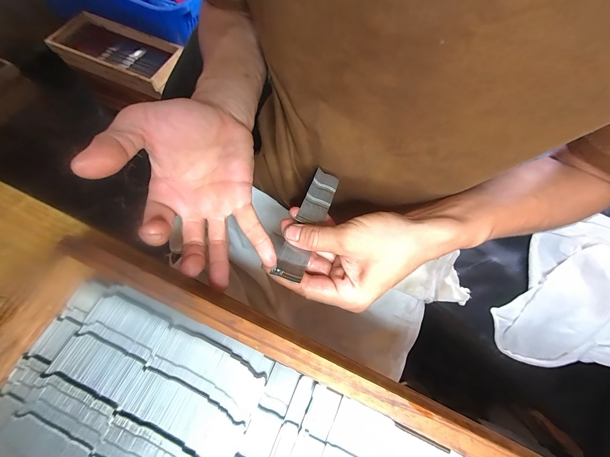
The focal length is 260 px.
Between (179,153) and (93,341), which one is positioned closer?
(93,341)

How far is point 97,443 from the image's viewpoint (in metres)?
0.146

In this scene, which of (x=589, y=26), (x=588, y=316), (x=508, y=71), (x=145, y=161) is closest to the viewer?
(x=589, y=26)

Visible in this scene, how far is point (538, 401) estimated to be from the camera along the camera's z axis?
0.579 meters

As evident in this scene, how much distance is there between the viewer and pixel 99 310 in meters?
0.171

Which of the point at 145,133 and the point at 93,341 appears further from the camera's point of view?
the point at 145,133

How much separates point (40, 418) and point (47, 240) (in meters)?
0.148

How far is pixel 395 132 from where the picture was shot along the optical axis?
264mm

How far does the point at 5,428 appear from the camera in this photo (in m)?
0.147

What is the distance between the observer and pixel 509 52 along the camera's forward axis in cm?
17.1

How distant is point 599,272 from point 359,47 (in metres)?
0.729

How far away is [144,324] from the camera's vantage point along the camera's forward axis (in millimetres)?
169

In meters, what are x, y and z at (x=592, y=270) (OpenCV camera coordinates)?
(0.627, 0.092, 0.577)

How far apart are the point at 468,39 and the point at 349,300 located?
8.05 inches

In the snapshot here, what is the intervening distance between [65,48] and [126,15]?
268 mm

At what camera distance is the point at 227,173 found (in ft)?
0.761

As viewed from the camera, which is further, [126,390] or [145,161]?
[145,161]

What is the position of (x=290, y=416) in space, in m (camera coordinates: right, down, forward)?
(-0.008, 0.111, 0.155)

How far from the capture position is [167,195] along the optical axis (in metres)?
0.223

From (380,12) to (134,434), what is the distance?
307mm

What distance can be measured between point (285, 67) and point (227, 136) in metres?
0.107

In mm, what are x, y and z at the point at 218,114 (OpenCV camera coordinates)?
(-76, -100, 230)

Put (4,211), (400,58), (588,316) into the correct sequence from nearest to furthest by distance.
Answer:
1. (400,58)
2. (4,211)
3. (588,316)
